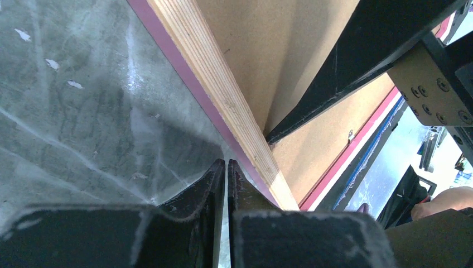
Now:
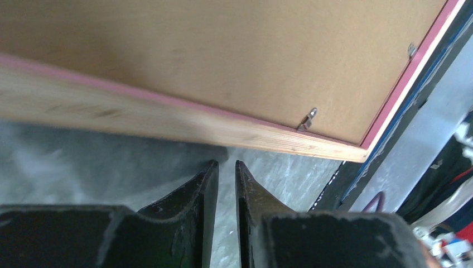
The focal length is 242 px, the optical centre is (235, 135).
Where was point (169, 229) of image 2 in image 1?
on the gripper
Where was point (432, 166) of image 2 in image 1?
[394, 192]
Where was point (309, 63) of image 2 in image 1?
hidden
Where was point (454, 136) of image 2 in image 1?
[411, 166]
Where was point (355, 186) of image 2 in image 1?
[344, 196]
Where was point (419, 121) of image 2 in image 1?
[391, 143]
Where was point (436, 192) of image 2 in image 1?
[399, 216]
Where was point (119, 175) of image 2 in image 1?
[190, 147]
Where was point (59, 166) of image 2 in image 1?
[154, 129]
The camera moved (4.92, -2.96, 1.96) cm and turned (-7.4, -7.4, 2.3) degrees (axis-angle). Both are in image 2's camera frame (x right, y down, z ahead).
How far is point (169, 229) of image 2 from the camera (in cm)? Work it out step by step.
In image 1: it moves with the camera, so can't triangulate
Estimated depth ≈ 4.5 cm
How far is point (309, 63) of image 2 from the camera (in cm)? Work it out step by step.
In image 1: hidden, so can't triangulate
Estimated depth ≈ 15.4 cm
